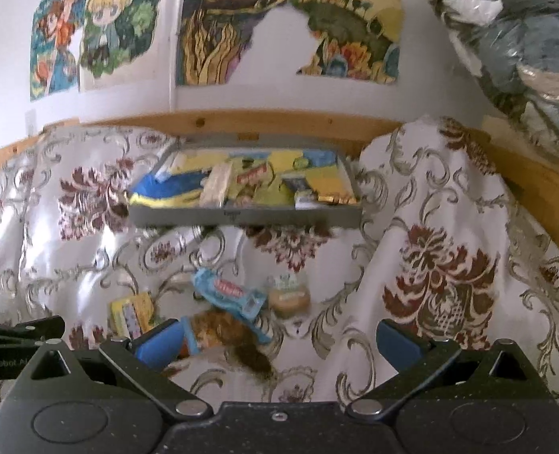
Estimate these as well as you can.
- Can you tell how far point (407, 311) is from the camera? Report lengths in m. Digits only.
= 0.290
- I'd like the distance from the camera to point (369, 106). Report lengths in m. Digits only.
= 0.653
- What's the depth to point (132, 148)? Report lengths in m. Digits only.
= 0.526
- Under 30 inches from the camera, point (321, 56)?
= Yep
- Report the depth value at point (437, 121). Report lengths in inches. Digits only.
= 18.7
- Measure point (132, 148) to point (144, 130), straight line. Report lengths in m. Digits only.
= 0.070
